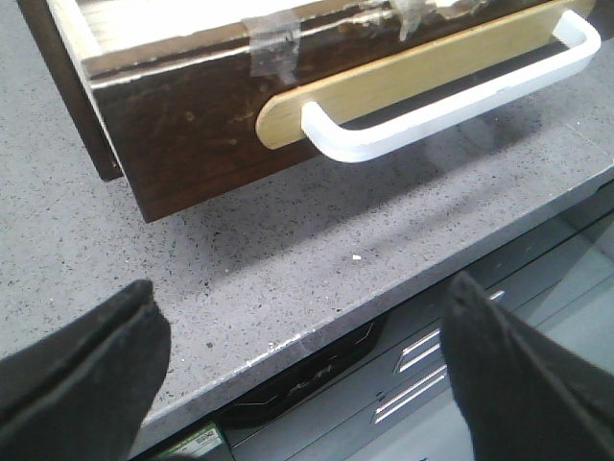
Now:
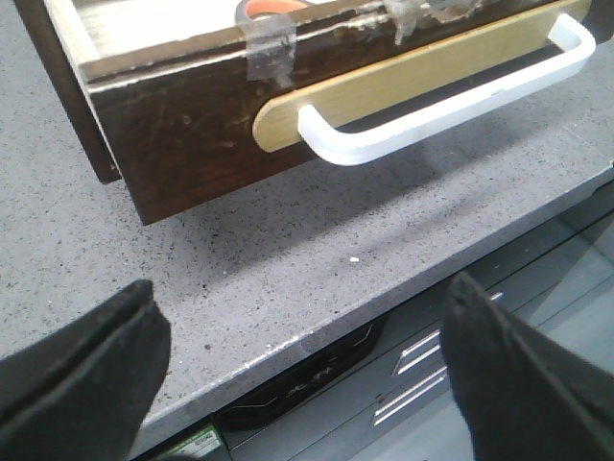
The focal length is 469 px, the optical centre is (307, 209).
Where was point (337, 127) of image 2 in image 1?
[340, 124]
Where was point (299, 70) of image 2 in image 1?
[303, 66]
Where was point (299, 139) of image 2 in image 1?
[303, 136]
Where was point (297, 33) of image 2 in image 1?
[302, 28]
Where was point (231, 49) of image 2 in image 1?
[235, 45]
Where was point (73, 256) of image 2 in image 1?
[74, 254]
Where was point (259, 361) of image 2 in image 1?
[261, 359]
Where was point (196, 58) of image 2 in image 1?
[199, 53]
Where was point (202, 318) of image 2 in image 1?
[204, 316]
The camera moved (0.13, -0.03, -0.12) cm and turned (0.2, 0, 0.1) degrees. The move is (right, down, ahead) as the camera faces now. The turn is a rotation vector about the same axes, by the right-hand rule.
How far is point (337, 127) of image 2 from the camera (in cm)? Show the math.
Match in image 1: (340, 124)
Lens distortion: small
With the camera's turn undone = (340, 124) rotated by (-0.2, 0, -0.1) degrees = (340, 126)
Parallax in x = 340 - 337 = 3 px, too small to triangulate
Depth by eye ≈ 21.3 cm
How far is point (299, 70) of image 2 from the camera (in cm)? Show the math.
Match in image 1: (303, 66)
Lens distortion: small
With the camera's turn undone = (303, 66) rotated by (-0.2, 0, -0.1) degrees = (303, 68)
Parallax in x = 303 - 299 = 4 px, too small to triangulate
Depth by eye ≈ 18.1 cm
